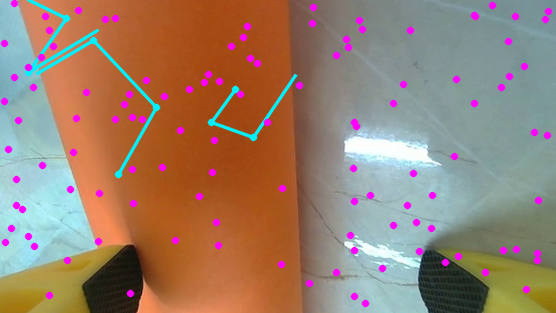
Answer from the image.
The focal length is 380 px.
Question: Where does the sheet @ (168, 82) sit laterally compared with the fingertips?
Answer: Left 2.3 cm.

